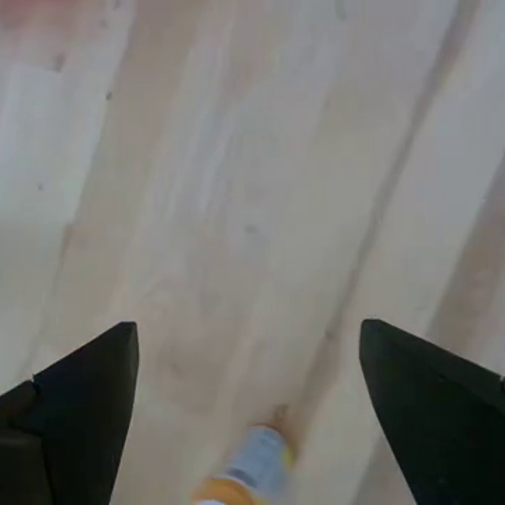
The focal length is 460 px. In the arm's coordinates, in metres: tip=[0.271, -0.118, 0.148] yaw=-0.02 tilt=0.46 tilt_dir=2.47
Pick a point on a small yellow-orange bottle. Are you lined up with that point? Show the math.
Small yellow-orange bottle: pixel (248, 483)
Spot straight below the gripper: (328, 269)
Gap right in the picture ~ -0.032 m
Gap up in the picture ~ -0.106 m
Picture right, in the arm's axes = (cos(yaw), sin(yaw)) = (cos(-0.02), sin(-0.02)) = (1.000, -0.020)
Picture up, in the arm's axes = (-sin(yaw), cos(yaw)) = (0.020, 1.000)
Move = gap right * picture right + gap up * picture up = -0.032 * (1.000, -0.020) + (-0.106) * (0.020, 1.000) = (-0.034, -0.105) m
Target = tip + move = (0.271, -0.118) + (-0.034, -0.105) = (0.237, -0.223) m
Distance to move = sqrt((-0.034)**2 + (-0.105)**2) = 0.110 m
Lined up (within 0.02 m)? 0.110 >= 0.02, so no
